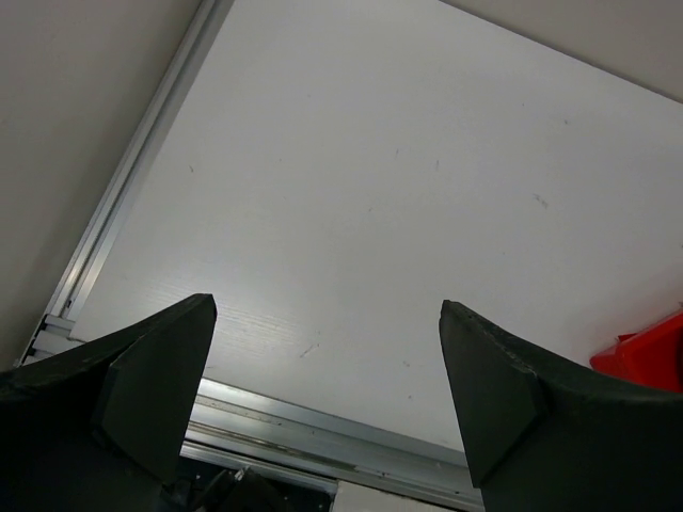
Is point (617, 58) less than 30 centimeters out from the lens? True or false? false
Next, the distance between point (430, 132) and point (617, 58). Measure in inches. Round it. About 15 inches apart.
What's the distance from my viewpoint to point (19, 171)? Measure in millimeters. It's roughly 393 millimeters from the lens.
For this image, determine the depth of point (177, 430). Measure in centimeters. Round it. It's about 12 centimeters away.
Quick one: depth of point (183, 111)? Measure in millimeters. Roughly 567 millimeters from the viewpoint.
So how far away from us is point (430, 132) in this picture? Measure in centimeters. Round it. Roughly 64 centimeters.
